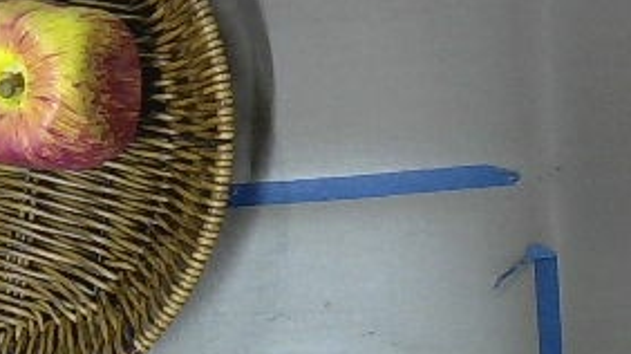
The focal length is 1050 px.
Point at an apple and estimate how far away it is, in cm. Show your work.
Position in the image: (36, 77)
Edge pixels: (40, 1), (40, 166)
Size in pixels = 166 − 1 = 165 px
Real size ≈ 6.0 cm
Distance from the camera = focal length × real size ÷ size in pixels = 1050 × 6.0 ÷ 165 = 38.2 cm
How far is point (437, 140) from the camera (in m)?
0.438
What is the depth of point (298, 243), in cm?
44.9
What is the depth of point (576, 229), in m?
0.439
